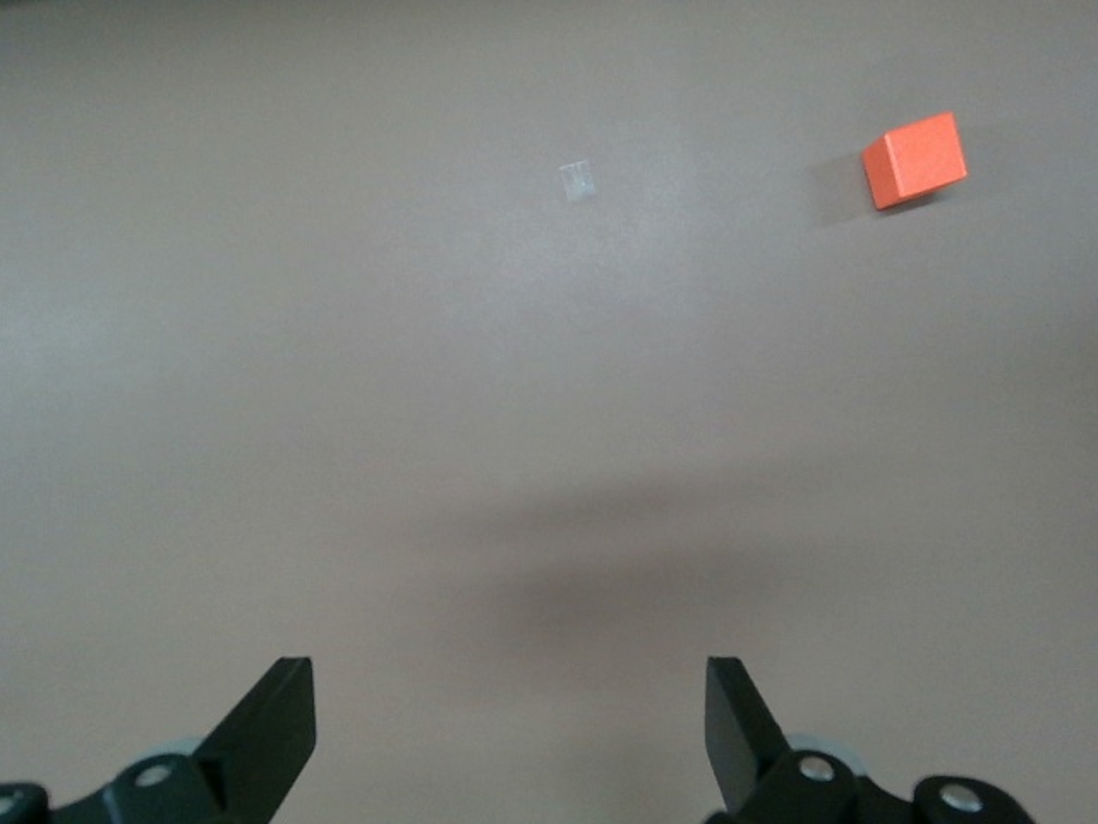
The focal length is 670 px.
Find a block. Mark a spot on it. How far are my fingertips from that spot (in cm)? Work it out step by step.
Where the fingertips would meet: pixel (512, 671), depth ≈ 16.4 cm
Block: pixel (917, 158), depth ≈ 48.7 cm
Forward = object depth − fingertip depth = 48.7 − 16.4 = 32.3 cm
Right of the fingertips ≈ 27.8 cm
Down from the fingertips ≈ -25.5 cm
Total distance = √(forward² + right² + down²) = √(32.3² + 27.8² + (-25.5)²) = 49.7 cm
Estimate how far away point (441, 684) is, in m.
0.617
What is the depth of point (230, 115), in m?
0.569
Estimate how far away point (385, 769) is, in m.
0.633
